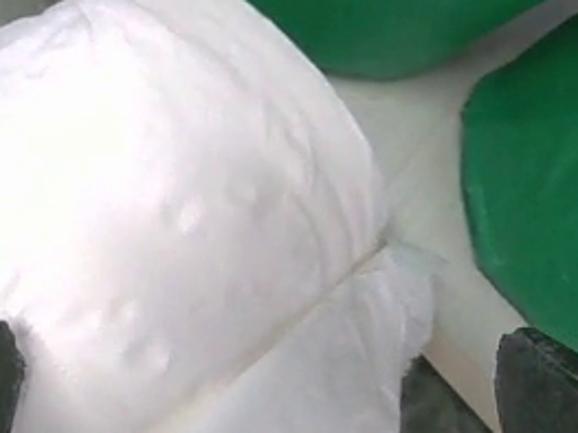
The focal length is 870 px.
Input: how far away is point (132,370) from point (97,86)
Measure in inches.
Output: 2.5 in.
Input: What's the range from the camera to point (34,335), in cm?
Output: 15.6 cm.
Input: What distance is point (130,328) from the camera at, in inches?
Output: 6.4 in.
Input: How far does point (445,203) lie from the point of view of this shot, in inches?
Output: 10.5 in.
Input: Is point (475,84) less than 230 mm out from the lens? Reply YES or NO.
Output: NO.
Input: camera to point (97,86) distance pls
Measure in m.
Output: 0.186 m.
